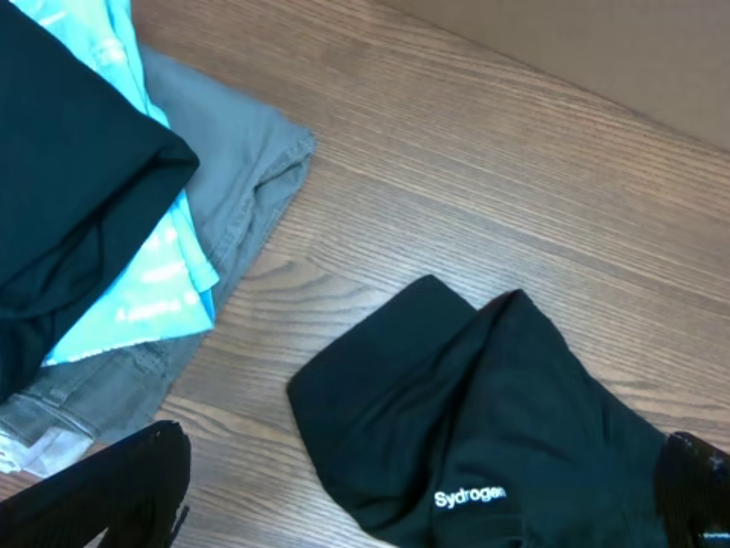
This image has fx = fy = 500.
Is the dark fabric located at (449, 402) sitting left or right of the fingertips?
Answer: Right.
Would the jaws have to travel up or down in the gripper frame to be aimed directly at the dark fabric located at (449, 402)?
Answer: Down.
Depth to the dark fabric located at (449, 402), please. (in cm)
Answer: 39 centimetres.
